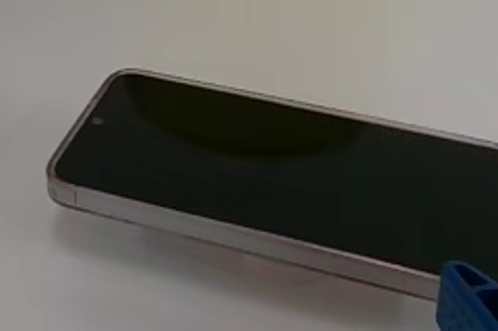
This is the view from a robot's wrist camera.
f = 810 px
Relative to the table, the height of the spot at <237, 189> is 39 mm.
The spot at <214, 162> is 38 mm above the table.
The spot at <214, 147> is 39 mm above the table.
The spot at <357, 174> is 38 mm above the table.
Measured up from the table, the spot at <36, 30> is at 0 mm.
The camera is 219 mm above the table.
